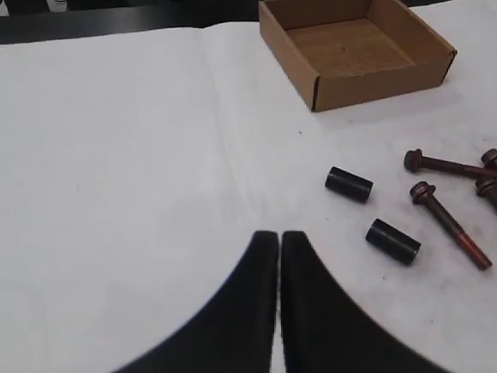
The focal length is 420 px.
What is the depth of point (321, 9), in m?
0.507
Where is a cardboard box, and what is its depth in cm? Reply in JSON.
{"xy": [349, 46], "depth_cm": 48.7}
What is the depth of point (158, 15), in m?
0.520
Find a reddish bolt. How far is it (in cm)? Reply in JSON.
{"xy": [414, 160], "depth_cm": 34.4}
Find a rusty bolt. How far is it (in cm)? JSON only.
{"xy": [492, 159], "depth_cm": 35.1}
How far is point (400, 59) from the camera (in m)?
0.471
